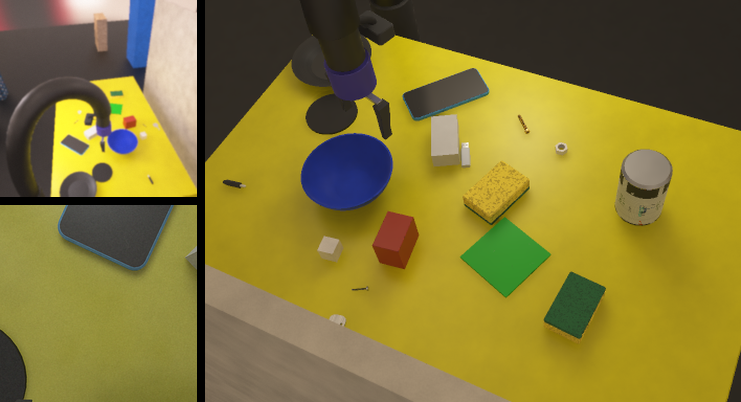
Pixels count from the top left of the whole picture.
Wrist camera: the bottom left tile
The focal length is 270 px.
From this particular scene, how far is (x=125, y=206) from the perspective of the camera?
19.8cm

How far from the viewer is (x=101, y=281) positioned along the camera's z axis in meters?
0.210

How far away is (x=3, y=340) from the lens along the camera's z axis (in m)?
0.211

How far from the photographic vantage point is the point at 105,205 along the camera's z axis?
0.199m

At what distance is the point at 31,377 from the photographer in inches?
8.47

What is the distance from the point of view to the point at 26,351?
0.705 feet

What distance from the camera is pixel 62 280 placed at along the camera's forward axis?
21.1 centimetres

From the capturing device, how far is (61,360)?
0.700ft

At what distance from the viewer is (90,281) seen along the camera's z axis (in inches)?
8.27

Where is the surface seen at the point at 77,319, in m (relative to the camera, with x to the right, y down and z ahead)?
(-0.017, 0.013, 0.212)

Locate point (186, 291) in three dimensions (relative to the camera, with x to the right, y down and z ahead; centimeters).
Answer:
(7.0, -1.0, 20.6)
